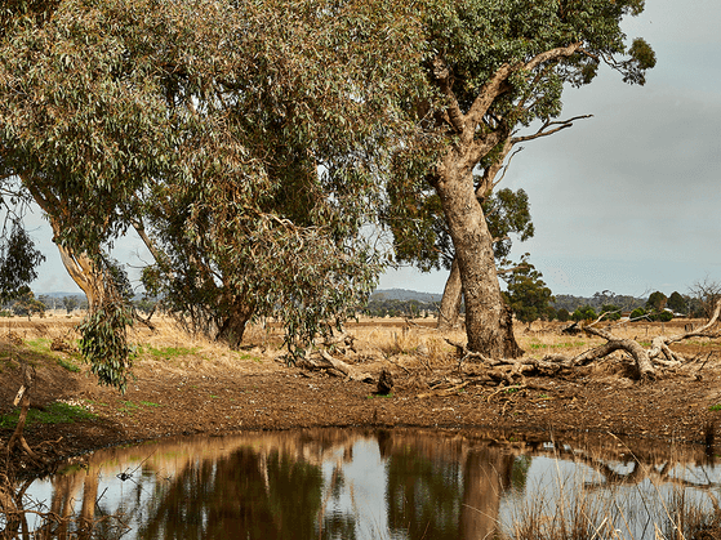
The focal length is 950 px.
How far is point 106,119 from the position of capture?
10406 mm

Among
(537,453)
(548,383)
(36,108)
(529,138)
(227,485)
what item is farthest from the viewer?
(529,138)

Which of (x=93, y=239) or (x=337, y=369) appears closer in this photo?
(x=93, y=239)

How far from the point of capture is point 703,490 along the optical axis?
13117 mm

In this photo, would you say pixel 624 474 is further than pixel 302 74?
Yes

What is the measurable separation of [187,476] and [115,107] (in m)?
6.61

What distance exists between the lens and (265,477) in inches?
579

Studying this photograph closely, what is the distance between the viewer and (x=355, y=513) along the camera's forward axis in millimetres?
12183

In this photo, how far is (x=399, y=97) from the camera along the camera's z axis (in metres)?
15.9

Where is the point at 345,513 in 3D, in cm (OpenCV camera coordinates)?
(-22, 316, 1219)

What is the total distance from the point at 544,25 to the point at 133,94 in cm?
1575

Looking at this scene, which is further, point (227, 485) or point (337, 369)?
point (337, 369)

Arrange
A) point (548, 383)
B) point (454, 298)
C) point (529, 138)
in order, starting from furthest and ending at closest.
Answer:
point (454, 298) > point (529, 138) > point (548, 383)

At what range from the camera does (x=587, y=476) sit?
14494 millimetres

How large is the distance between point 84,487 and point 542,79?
16.5 m

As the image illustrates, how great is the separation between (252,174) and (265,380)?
1390cm

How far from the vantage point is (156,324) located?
27039 mm

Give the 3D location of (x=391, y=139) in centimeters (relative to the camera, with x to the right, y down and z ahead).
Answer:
(41, -187, 1388)

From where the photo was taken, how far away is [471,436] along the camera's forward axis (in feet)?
62.0

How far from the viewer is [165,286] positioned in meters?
16.8

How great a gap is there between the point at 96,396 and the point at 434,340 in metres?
12.0

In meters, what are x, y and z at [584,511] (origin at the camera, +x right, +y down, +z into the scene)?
(2.13, 2.33, 9.36)

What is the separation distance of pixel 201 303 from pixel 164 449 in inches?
129
